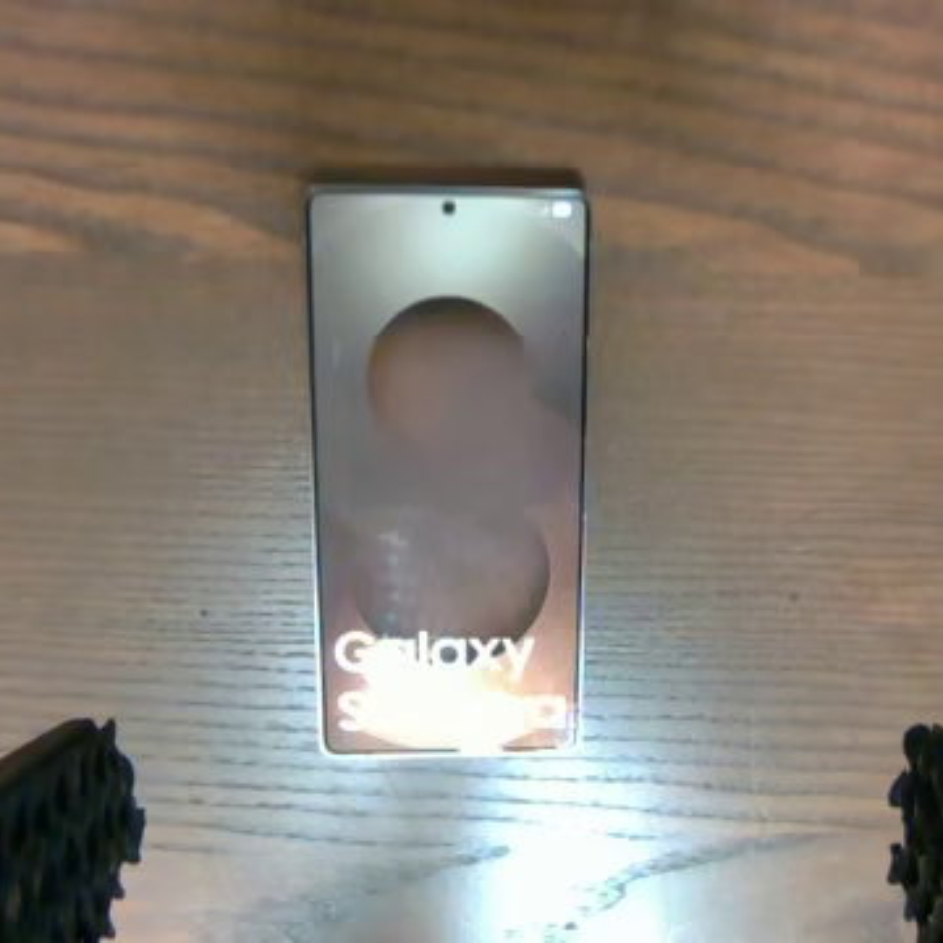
Measured from the camera, the phone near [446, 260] is 23 cm away.
With respect to the gripper tips, the lateral displacement of the phone is 2 cm to the left.
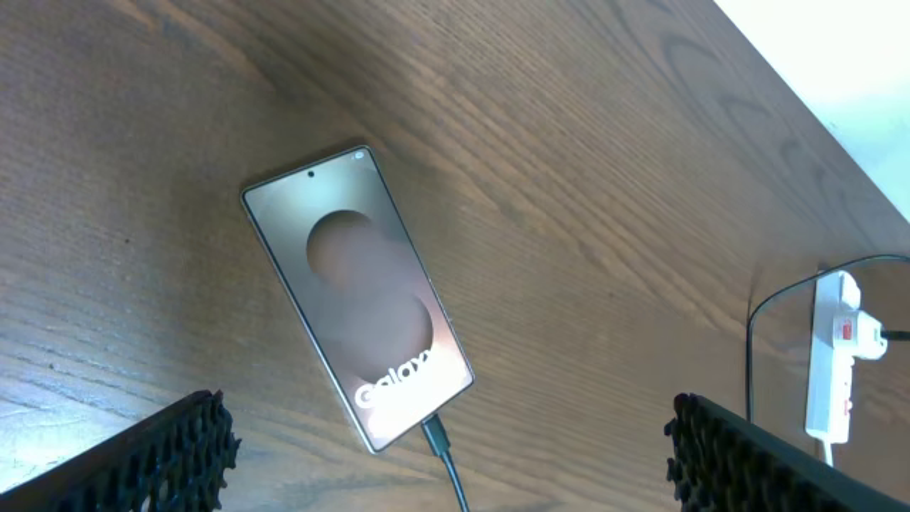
Measured from the camera, the phone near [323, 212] is 25 cm away.
With respect to the gripper tips, the lateral displacement of the phone is 7 cm to the left.
